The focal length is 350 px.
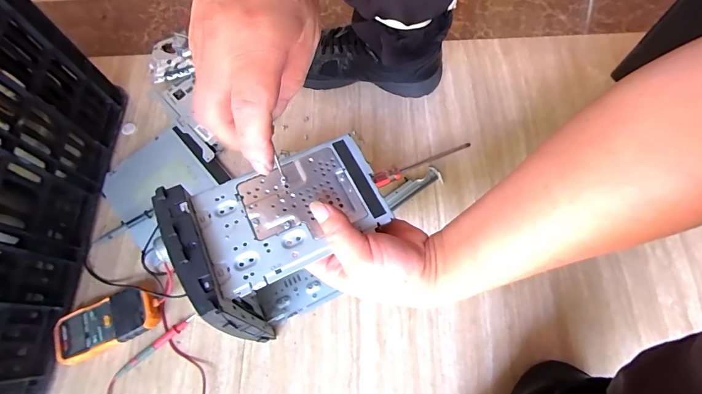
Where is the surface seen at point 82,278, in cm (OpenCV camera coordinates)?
(-36.7, 11.2, 47.6)

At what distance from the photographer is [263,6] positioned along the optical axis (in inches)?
7.05

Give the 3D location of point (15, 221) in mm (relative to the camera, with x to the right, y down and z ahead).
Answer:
(-398, 29, 413)

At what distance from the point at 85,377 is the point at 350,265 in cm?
40.5

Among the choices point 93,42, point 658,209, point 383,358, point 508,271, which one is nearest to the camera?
point 658,209

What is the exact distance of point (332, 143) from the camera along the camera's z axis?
12.84 inches

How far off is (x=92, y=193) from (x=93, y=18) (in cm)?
40.6

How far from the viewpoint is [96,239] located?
497 millimetres

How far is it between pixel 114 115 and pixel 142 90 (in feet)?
0.213

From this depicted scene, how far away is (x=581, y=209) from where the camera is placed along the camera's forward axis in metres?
0.210

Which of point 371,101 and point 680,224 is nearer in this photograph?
point 680,224

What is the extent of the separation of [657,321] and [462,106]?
1.218ft

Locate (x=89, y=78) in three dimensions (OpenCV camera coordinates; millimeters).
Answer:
(-387, -176, 515)

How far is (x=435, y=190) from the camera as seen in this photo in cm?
49.4

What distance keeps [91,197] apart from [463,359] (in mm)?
554

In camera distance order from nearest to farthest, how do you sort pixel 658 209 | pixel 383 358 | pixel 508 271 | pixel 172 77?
1. pixel 658 209
2. pixel 508 271
3. pixel 383 358
4. pixel 172 77

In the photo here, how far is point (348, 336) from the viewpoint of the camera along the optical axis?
433mm

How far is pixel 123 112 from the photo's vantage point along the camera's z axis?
0.576m

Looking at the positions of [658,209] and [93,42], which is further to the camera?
[93,42]

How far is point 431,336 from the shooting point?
1.404ft

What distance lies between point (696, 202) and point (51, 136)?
2.096 ft

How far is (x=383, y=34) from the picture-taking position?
1.418 ft
